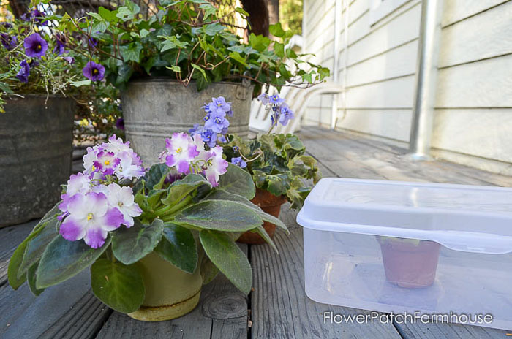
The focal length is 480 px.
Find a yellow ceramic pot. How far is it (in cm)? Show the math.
Location: (167, 290)
Opposite edges: (155, 321), (175, 267)
Size in the image = √((175 − 155)² + (321 − 267)²) = 58 px
Actual size ≈ 8.0 cm
Depth = focal length × actual size / size in the image = 480 × 8.0 / 58 = 66.2 cm
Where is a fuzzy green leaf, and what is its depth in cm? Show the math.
Location: (219, 216)
Opposite edges: (177, 215), (262, 219)
Size in the image = √((262 − 177)² + (219 − 215)²) = 85 px
Actual size ≈ 11.0 cm
Depth = focal length × actual size / size in the image = 480 × 11.0 / 85 = 62.1 cm
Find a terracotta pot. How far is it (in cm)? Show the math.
Location: (409, 261)
Opposite edges: (382, 253), (436, 269)
Size in the image = √((436 − 382)² + (269 − 253)²) = 56 px
Actual size ≈ 8.4 cm
Depth = focal length × actual size / size in the image = 480 × 8.4 / 56 = 72.0 cm
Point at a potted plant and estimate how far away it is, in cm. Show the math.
Location: (145, 229)
Opposite edges: (9, 262), (255, 205)
Size in the image = √((255 − 9)² + (262 − 205)²) = 253 px
Actual size ≈ 33.2 cm
Depth = focal length × actual size / size in the image = 480 × 33.2 / 253 = 63.0 cm
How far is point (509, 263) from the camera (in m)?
0.66
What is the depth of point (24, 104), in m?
1.02
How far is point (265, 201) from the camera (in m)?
0.93
